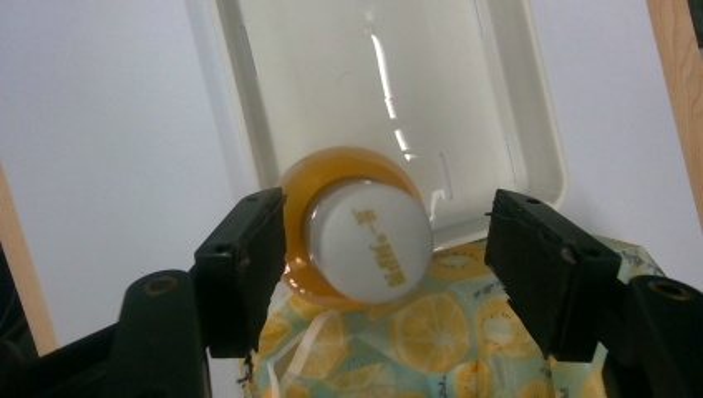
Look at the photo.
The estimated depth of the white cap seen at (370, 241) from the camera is 10.9 centimetres.
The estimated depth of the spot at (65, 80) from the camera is 22.8 centimetres.
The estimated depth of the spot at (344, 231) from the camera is 11.5 centimetres.
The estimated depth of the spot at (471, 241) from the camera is 24.0 centimetres.
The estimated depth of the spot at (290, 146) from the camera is 25.2 centimetres.
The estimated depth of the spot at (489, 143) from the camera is 27.9 centimetres.
